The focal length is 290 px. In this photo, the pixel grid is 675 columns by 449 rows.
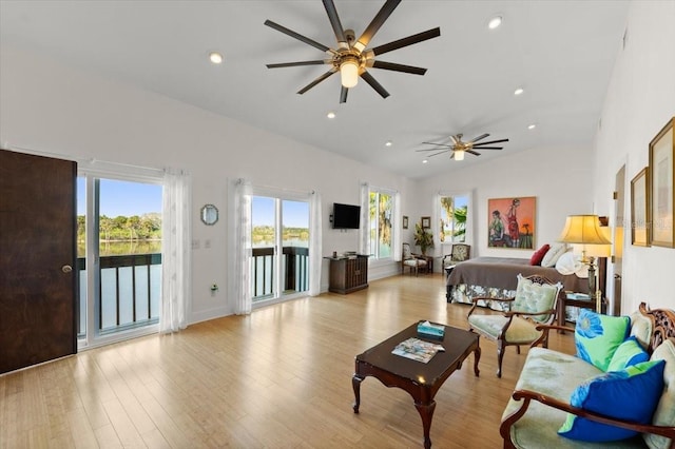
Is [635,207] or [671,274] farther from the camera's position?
[635,207]

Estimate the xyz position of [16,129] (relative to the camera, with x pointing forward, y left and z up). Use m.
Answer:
(2.84, 3.11, 0.92)

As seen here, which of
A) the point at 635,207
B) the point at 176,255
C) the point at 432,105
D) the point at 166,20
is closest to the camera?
the point at 635,207

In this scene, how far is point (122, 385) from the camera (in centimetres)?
256

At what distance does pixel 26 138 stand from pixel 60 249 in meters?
1.13

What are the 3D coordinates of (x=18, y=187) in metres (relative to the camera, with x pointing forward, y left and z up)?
(2.80, 3.04, 0.36)

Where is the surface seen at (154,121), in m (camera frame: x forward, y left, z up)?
(3.73, 2.33, 1.31)

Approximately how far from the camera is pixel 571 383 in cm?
179

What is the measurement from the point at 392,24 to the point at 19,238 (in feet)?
13.6

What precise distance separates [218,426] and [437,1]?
385 centimetres

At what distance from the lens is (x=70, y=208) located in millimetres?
3119

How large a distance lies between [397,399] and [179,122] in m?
4.14

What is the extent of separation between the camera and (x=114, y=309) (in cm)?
371

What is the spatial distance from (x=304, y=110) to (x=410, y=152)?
10.5 feet

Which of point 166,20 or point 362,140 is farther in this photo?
point 362,140

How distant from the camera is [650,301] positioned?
1.94 meters

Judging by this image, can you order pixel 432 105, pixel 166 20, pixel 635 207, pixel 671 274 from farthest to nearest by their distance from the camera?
pixel 432 105, pixel 166 20, pixel 635 207, pixel 671 274

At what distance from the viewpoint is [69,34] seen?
2.71m

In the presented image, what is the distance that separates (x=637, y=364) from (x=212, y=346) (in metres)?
3.58

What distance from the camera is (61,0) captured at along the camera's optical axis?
2391 millimetres

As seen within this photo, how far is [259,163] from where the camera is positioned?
4926 mm

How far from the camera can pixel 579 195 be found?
7059mm

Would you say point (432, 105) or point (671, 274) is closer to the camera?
point (671, 274)
